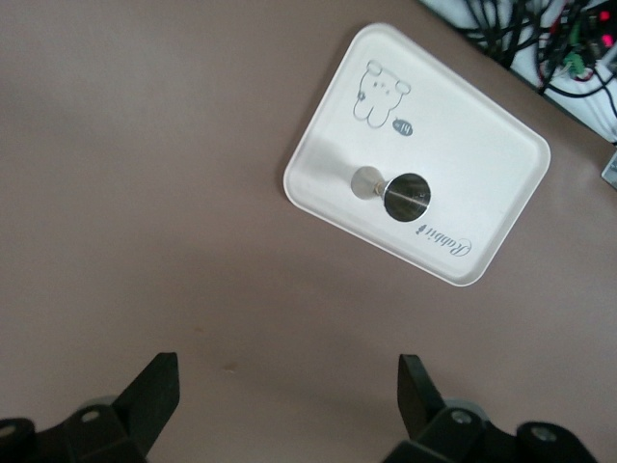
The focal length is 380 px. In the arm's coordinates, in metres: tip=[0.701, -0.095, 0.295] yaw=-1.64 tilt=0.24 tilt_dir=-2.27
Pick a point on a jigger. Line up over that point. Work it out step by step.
Jigger: pixel (406, 193)
Going straight down, the gripper lands at: (253, 233)
Error right in the image ≈ 0.136 m
Error up in the image ≈ 0.056 m
Image right, in the arm's axes = (cos(yaw), sin(yaw)) = (cos(-1.64), sin(-1.64)) = (-0.069, -0.998)
Image up, in the arm's axes = (-sin(yaw), cos(yaw)) = (0.998, -0.069)
Move = error right × image right + error up × image up = 0.136 × (-0.069, -0.998) + 0.056 × (0.998, -0.069) = (0.047, -0.140) m
New position = tip + move = (0.701, -0.095) + (0.047, -0.140) = (0.748, -0.235) m
Distance to move = √(0.047² + (-0.140)²) = 0.148 m
Lined up to begin with (within 0.02 m)? 0.148 ≥ 0.02, so no
